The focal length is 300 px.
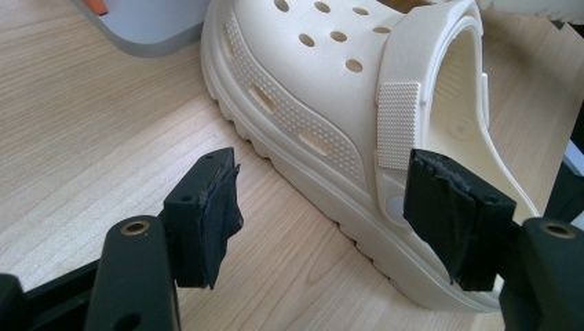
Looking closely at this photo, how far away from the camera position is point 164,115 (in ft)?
0.575

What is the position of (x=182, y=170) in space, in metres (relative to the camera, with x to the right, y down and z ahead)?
(-0.061, 0.003, 0.167)

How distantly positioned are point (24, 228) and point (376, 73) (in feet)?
0.570

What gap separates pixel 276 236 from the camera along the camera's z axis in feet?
0.564

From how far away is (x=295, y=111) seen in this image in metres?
0.151

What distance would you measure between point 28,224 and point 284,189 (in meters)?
0.126

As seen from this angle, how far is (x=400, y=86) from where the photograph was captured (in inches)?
4.86

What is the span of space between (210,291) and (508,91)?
1.133 feet

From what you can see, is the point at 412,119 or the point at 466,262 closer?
the point at 466,262

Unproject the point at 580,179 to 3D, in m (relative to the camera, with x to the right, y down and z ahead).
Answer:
(0.285, 0.014, 0.293)

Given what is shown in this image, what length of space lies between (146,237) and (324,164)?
10.6 centimetres

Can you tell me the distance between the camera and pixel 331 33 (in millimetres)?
152

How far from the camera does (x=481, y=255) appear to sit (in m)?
0.070

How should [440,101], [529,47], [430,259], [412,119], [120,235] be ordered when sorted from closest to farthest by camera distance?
[120,235] < [412,119] < [430,259] < [440,101] < [529,47]

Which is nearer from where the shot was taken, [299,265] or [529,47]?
[299,265]

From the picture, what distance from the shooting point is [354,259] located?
0.602 ft

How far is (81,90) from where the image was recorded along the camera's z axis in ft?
0.538

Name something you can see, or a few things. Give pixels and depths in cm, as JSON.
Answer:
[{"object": "strap", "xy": [398, 124], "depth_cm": 12.5}]
